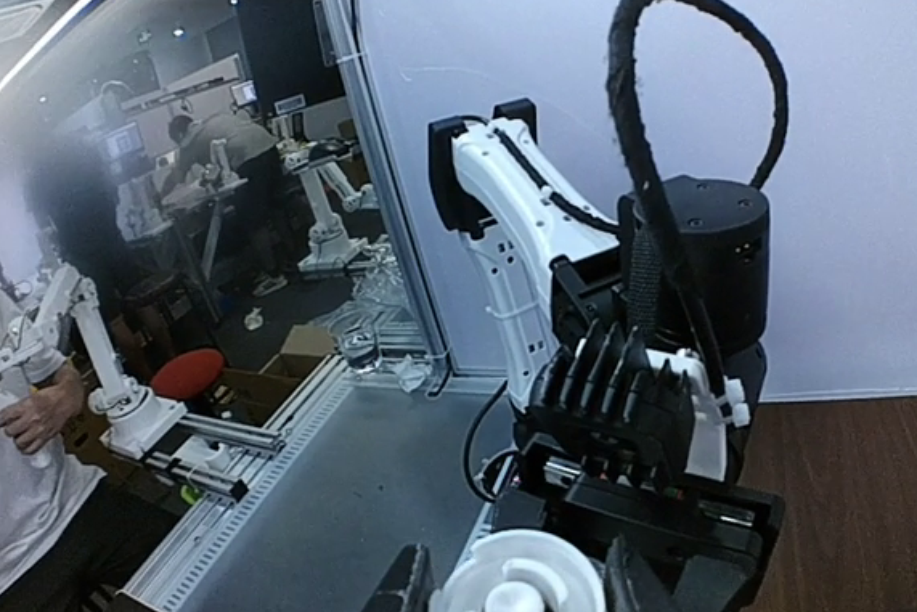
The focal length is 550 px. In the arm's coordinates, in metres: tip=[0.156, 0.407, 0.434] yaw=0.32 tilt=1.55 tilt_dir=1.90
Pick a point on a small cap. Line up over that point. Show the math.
Small cap: pixel (513, 607)
Spot straight below the gripper: (517, 574)
Error right in the picture ≈ 0.000 m
Error up in the picture ≈ -0.012 m
Picture right, in the arm's axes = (cos(yaw), sin(yaw)) = (cos(0.32), sin(0.32)) = (0.949, 0.315)
Picture up, in the arm's axes = (-sin(yaw), cos(yaw)) = (-0.315, 0.949)
Move = error right × picture right + error up × picture up = 0.000 × (0.949, 0.315) + (-0.012) × (-0.315, 0.949) = (0.004, -0.011) m
Target = tip + move = (0.156, 0.407) + (0.004, -0.011) = (0.160, 0.396) m
Length of the move = √(0.004² + (-0.011)²) = 0.012 m
Lined up to begin with (within 0.02 m)? 0.012 < 0.02, so yes
